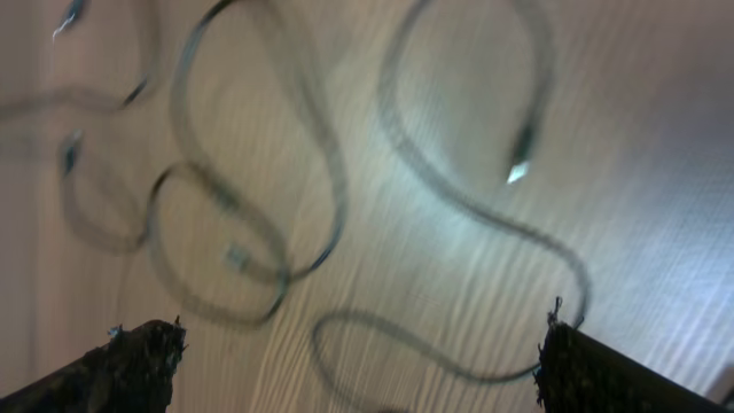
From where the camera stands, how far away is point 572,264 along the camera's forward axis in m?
0.288

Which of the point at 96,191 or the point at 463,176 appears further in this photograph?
the point at 96,191

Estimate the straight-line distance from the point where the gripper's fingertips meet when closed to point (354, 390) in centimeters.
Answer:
32.4

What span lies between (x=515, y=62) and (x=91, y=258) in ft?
1.737

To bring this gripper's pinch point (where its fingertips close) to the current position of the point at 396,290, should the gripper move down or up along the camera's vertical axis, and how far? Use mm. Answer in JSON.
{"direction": "down", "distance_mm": 44}

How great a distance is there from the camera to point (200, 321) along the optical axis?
430 millimetres

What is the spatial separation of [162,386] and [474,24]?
291mm

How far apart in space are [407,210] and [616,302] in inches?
6.91

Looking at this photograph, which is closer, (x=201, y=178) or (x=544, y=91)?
(x=544, y=91)

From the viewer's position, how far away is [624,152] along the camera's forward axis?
10.31 inches

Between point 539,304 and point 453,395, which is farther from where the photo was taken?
point 453,395

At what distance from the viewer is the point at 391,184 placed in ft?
1.058

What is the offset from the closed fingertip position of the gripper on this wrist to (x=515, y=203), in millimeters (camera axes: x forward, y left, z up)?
(198, -120, 36)

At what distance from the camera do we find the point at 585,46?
0.842 feet

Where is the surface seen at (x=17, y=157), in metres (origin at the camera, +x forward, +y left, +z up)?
(0.457, 0.429, 0.058)

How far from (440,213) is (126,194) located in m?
0.358

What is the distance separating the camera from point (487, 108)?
28.5cm

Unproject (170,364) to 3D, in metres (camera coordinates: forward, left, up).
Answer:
(0.091, 0.048, -0.040)

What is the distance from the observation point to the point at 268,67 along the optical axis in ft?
1.109

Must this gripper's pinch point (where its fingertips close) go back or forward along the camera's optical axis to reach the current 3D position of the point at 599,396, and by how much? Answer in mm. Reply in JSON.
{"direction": "back", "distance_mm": 20}

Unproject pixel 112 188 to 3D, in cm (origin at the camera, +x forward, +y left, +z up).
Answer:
(43.2, 29.4, 1.9)

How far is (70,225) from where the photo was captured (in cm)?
47.1

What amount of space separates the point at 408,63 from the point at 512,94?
0.274ft

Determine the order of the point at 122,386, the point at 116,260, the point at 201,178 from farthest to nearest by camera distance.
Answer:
the point at 116,260 > the point at 201,178 > the point at 122,386

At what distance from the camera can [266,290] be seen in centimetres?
38.9

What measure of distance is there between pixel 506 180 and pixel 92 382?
281 mm

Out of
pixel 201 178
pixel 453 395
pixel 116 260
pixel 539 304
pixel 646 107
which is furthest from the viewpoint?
pixel 116 260
